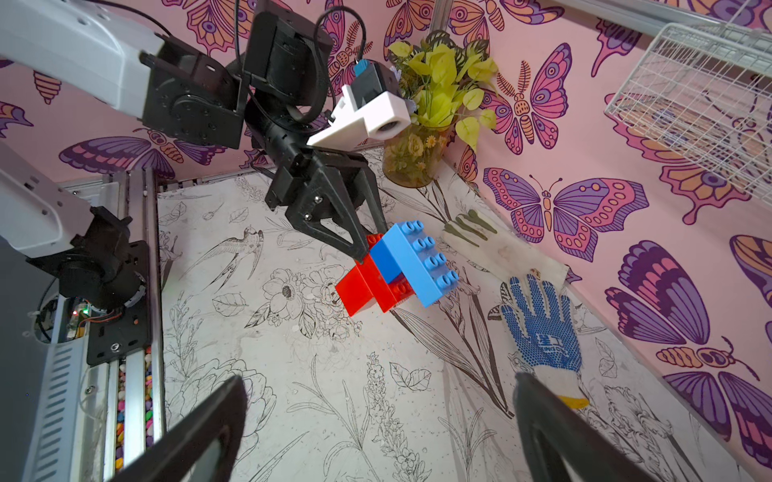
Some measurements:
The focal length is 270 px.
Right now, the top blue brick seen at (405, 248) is 125 mm from the gripper tips.
